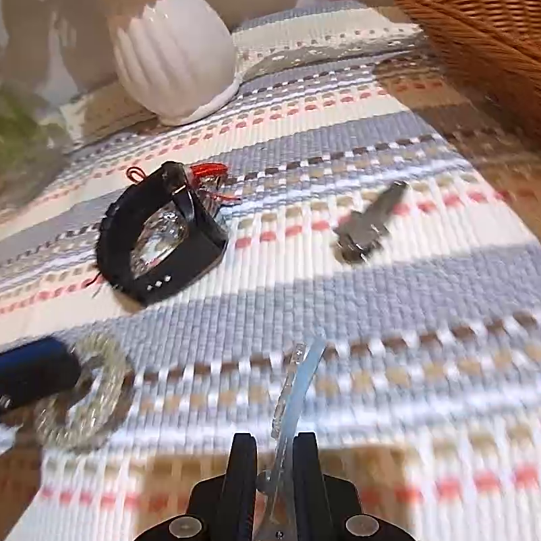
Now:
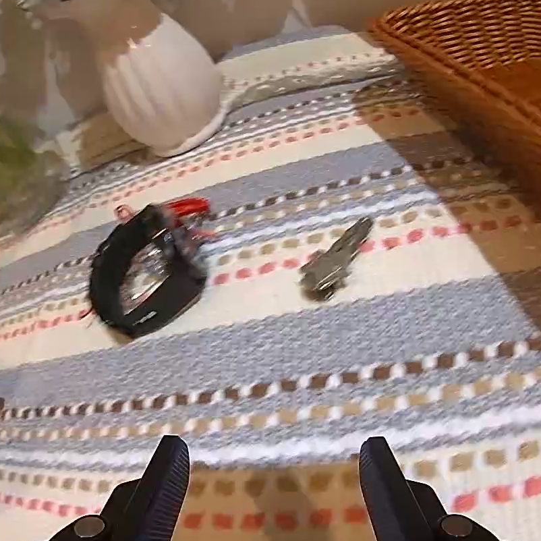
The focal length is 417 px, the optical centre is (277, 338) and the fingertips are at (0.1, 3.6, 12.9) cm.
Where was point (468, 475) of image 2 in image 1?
[526, 447]
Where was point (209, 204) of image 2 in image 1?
[227, 168]
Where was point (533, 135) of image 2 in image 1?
out of view
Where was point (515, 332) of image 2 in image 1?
out of view
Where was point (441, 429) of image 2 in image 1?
[494, 397]
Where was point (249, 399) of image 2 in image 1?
[280, 368]
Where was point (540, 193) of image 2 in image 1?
out of view
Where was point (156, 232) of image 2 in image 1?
[175, 189]
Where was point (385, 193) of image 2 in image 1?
[415, 159]
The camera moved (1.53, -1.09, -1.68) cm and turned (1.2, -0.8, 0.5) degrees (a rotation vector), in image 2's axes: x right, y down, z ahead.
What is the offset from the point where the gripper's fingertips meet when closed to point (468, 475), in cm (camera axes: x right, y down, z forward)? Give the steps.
Same point in image 1: (526, 447)
Lens distortion: too large to triangulate
Estimated depth ≈ 12.7 cm
Right of the camera ≈ 6.5 cm
Down from the camera ≈ 4.7 cm
From the fingertips = (right, down, depth) - fingertips = (6.5, 4.7, 12.7) - (0.1, 3.6, 12.9) = (6.4, 1.1, -0.2) cm
Between the fingers? no
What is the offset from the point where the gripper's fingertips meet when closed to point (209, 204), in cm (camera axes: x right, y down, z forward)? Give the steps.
Same point in image 1: (227, 168)
Lens distortion: too large to triangulate
Estimated depth ≈ 25.7 cm
Right of the camera ≈ -4.4 cm
Down from the camera ≈ -8.7 cm
From the fingertips = (right, down, depth) - fingertips = (-4.4, -8.7, 25.7) - (0.1, 3.6, 12.9) = (-4.5, -12.3, 12.8) cm
Between the fingers? no
